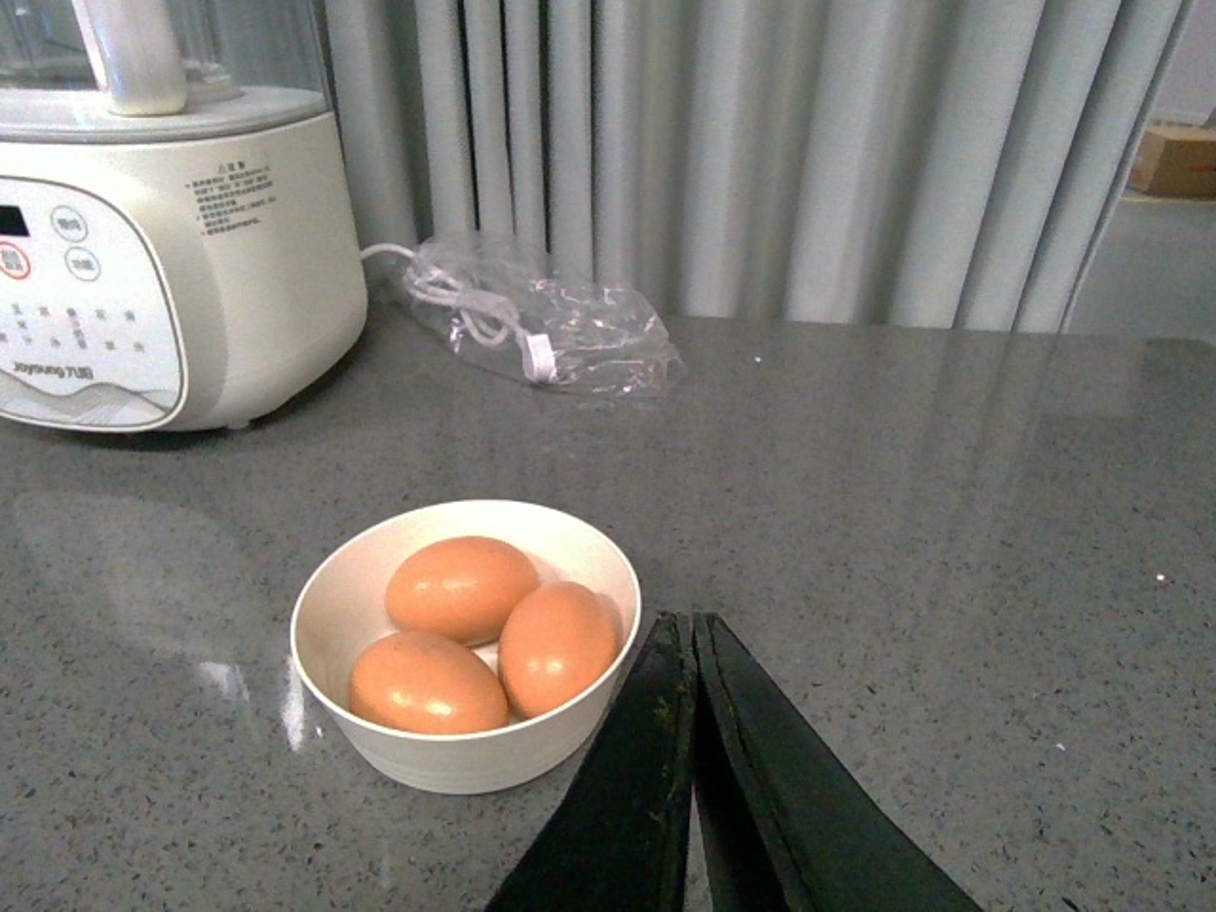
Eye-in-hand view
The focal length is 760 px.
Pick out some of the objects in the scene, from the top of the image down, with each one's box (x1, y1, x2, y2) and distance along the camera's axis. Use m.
- clear plastic bag: [399, 232, 684, 397]; 0.546 m
- white power cable: [361, 243, 528, 348]; 0.545 m
- white bowl: [291, 500, 640, 794]; 0.275 m
- brown egg: [386, 536, 540, 646]; 0.279 m
- brown egg: [498, 581, 619, 718]; 0.252 m
- brown egg: [348, 631, 509, 735]; 0.237 m

